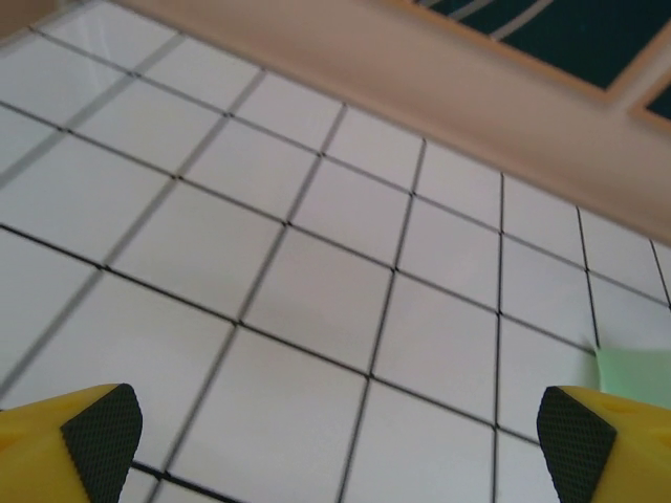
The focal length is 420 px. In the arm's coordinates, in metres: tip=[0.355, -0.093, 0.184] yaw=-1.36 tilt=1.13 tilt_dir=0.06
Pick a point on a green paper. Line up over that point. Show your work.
Green paper: pixel (632, 374)
Where the gripper would land: (239, 499)
Error right in the image ≈ 0.322 m
Error up in the image ≈ 0.105 m
Image right, in the arm's axes = (cos(yaw), sin(yaw)) = (cos(-1.36), sin(-1.36)) = (0.209, -0.978)
Image up, in the arm's axes = (-sin(yaw), cos(yaw)) = (0.978, 0.209)
Move = error right · image right + error up · image up = 0.322 · (0.209, -0.978) + 0.105 · (0.978, 0.209) = (0.170, -0.293) m
Target = tip + move = (0.355, -0.093) + (0.170, -0.293) = (0.525, -0.386) m
Length of the move = √(0.170² + (-0.293)²) = 0.339 m
Lined up already (within 0.02 m)? 0.339 ≥ 0.02, so no
